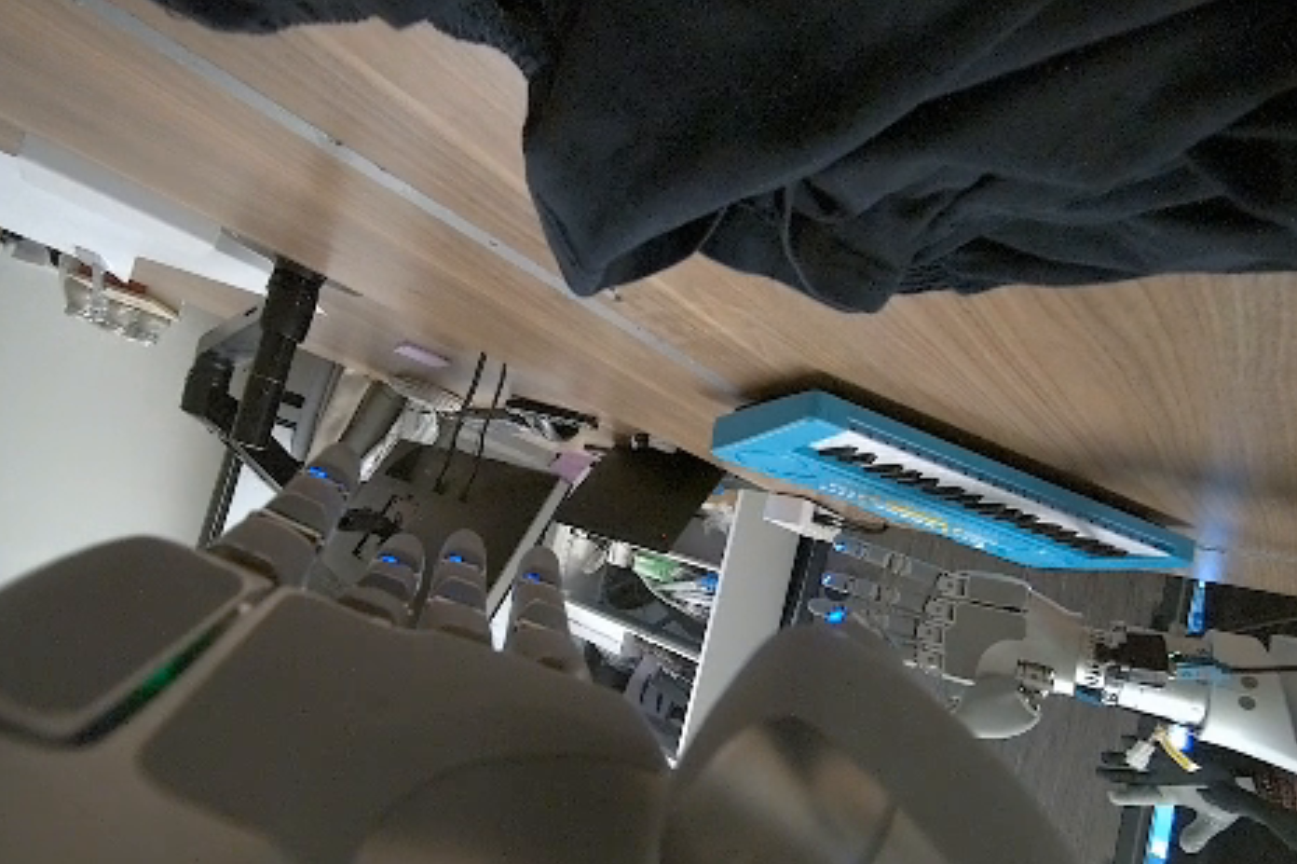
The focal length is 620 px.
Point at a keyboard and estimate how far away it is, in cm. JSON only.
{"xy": [809, 440], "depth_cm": 49.6}
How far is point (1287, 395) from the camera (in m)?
0.30
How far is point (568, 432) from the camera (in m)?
1.17
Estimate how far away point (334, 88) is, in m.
0.28
